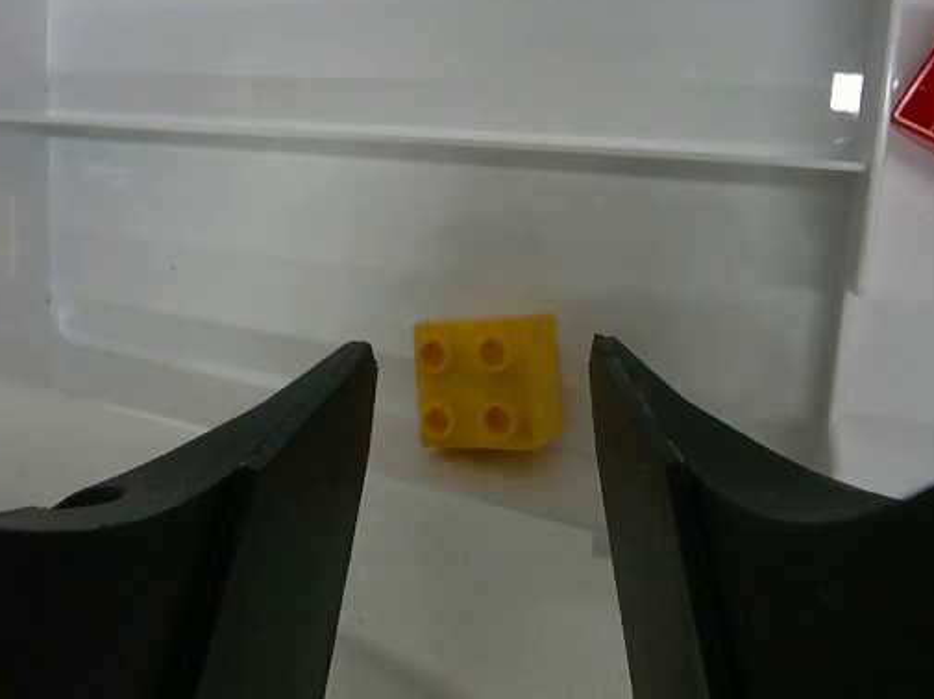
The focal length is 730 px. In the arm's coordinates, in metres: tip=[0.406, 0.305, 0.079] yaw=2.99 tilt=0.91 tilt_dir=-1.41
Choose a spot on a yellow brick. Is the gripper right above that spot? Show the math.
Yellow brick: pixel (489, 380)
Where the gripper would land: (526, 337)
Gap right in the picture ≈ -0.010 m
Gap up in the picture ≈ -0.011 m
Picture right, in the arm's axes = (cos(yaw), sin(yaw)) = (cos(2.99), sin(2.99)) = (-0.989, 0.151)
Picture up, in the arm's axes = (-sin(yaw), cos(yaw)) = (-0.151, -0.989)
Move = gap right × picture right + gap up × picture up = -0.010 × (-0.989, 0.151) + (-0.011) × (-0.151, -0.989) = (0.012, 0.009) m
Goal = tip + move = (0.406, 0.305) + (0.012, 0.009) = (0.418, 0.314) m
Length of the move = √(0.012² + 0.009²) = 0.015 m
Lined up (within 0.02 m)? 0.015 < 0.02, so yes
